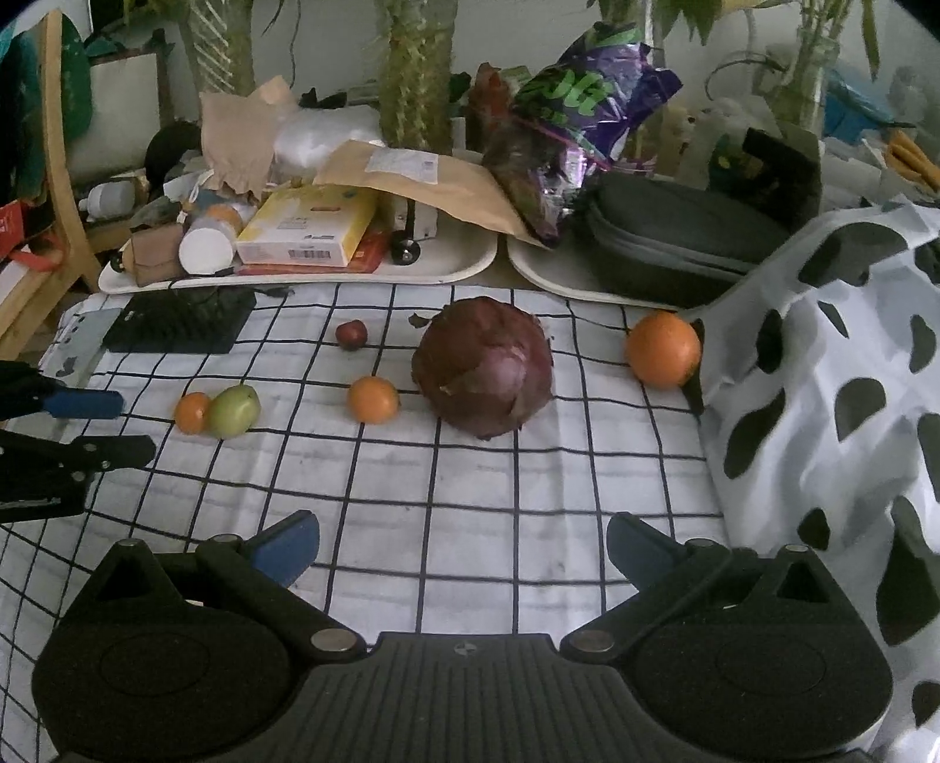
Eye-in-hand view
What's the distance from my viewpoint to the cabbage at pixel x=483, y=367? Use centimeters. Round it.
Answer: about 21 centimeters
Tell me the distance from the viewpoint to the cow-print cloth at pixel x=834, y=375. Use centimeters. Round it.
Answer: about 20 centimeters
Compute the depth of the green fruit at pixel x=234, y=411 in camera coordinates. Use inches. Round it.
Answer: about 9 inches
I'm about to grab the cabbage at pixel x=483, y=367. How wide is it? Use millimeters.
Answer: about 76 millimeters
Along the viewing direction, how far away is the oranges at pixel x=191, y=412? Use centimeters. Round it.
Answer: about 24 centimeters
